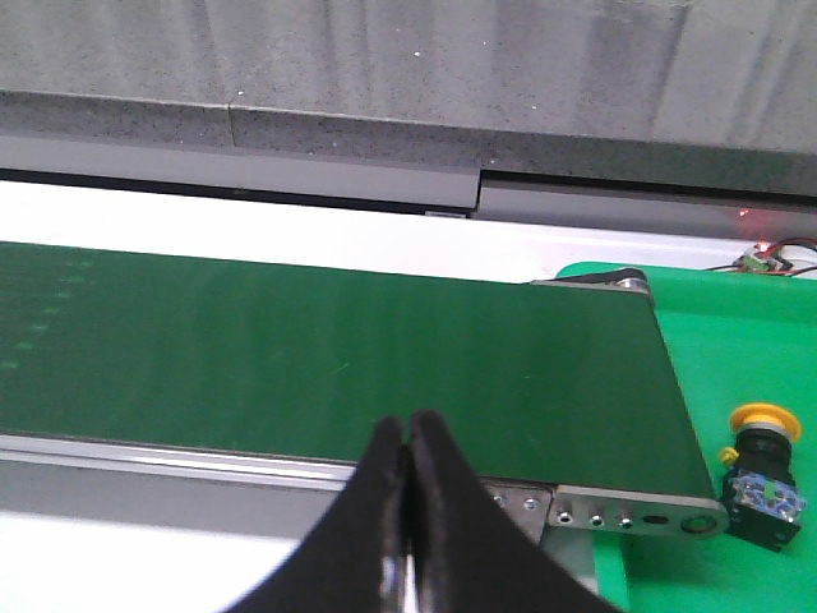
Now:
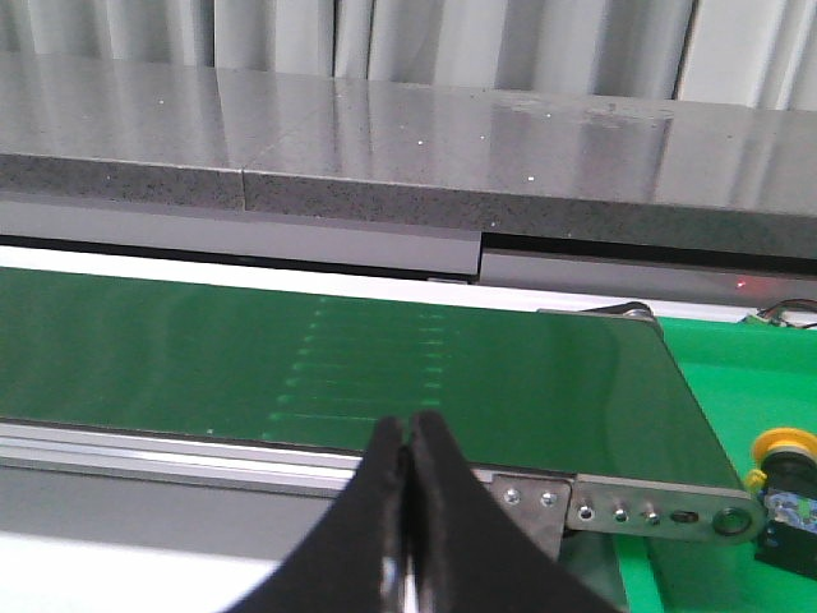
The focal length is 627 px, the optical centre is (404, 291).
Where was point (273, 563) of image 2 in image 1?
[283, 539]
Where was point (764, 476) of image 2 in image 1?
[736, 455]
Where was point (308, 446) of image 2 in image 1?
[309, 455]
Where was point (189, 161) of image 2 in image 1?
[172, 94]
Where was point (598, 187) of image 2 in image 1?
[604, 117]
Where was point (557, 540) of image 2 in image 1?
[538, 532]
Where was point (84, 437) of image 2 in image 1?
[99, 448]
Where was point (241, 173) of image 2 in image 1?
[228, 108]
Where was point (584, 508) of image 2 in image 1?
[563, 514]
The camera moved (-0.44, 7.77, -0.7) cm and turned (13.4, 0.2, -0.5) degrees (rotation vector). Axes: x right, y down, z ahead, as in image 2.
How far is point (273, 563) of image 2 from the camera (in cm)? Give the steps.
Match in image 1: (283, 539)
Lens distortion: small
With the camera's turn undone = (283, 539) rotated by (-13.4, -0.2, 0.5) degrees = (261, 729)
Disparity in y = 729 - 563 = 166 px
Pixels from centre = 729 - 291 = 438 px
Depth = (focal length * move down - pixels from centre * move ahead) / disparity = (627 * 7.77 - 438 * (-0.7)) / 166 = (4871.79 - (-306.6)) / 166 = 5178.39 / 166 = 31.2 cm
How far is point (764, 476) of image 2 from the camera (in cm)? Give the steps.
Match in image 1: (736, 455)
Lens distortion: small
With the camera's turn undone = (736, 455) rotated by (-13.4, -0.2, 0.5) degrees = (763, 628)
Disparity in y = 628 - 476 = 152 px
Pixels from centre = 628 - 291 = 337 px
Depth = (focal length * move down - pixels from centre * move ahead) / disparity = (627 * 7.77 - 337 * (-0.7)) / 152 = (4871.79 - (-235.9)) / 152 = 5107.69 / 152 = 33.6 cm
